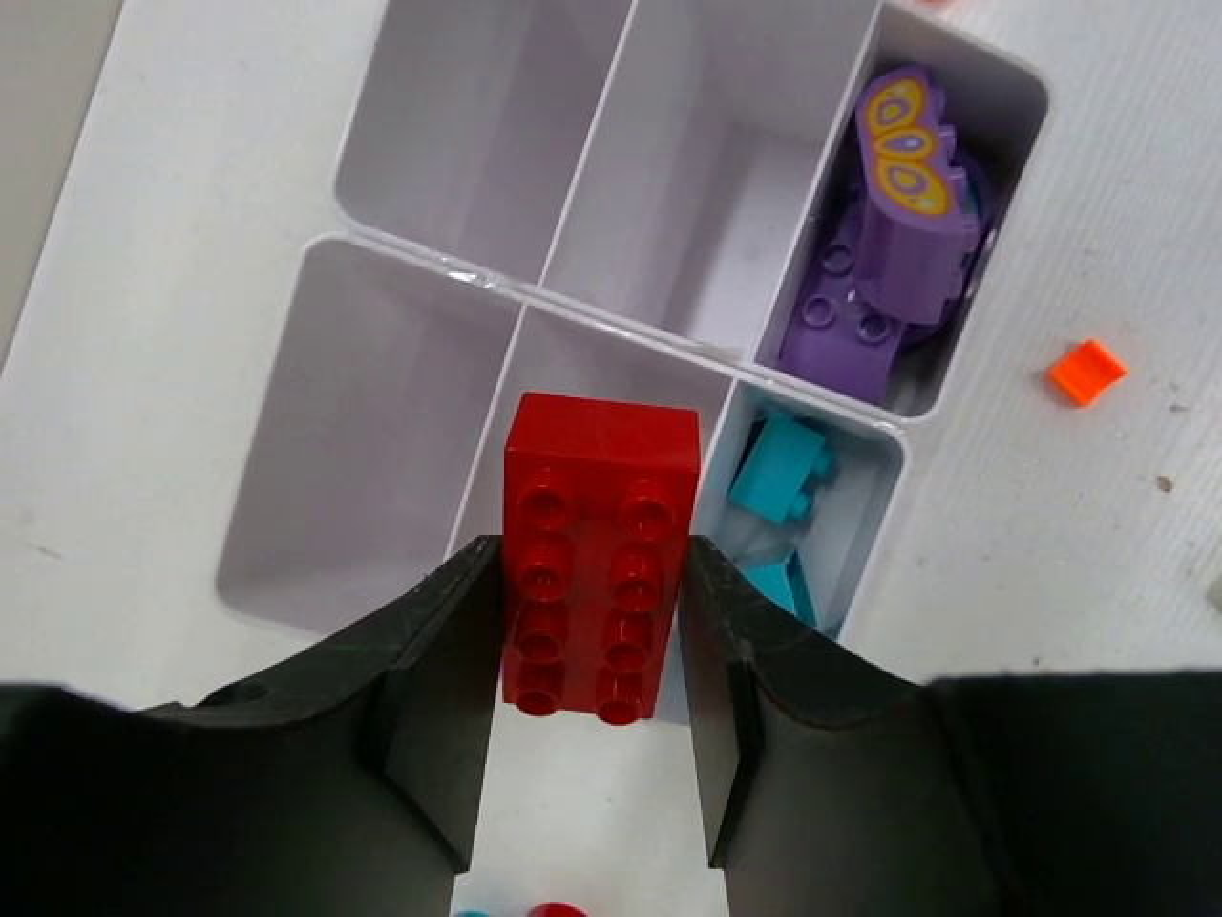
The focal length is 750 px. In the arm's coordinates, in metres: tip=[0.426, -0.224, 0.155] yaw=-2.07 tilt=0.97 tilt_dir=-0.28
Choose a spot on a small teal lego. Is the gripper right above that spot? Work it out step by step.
Small teal lego: at (791, 459)
Where the gripper would land: (587, 550)
Offset right in the picture ≈ 0.032 m
Offset up in the picture ≈ 0.023 m
Picture right, in the arm's axes = (cos(yaw), sin(yaw)) = (cos(-2.07), sin(-2.07)) = (-0.479, -0.878)
Picture up, in the arm's axes = (-sin(yaw), cos(yaw)) = (0.878, -0.479)
Move = offset right * picture right + offset up * picture up = 0.032 * (-0.479, -0.878) + 0.023 * (0.878, -0.479) = (0.005, -0.039) m
Target = tip + move = (0.426, -0.224) + (0.005, -0.039) = (0.431, -0.263) m
Length of the move = sqrt(0.005^2 + (-0.039)^2) = 0.039 m
Lined up (within 0.02 m)? 0.039 >= 0.02, so no
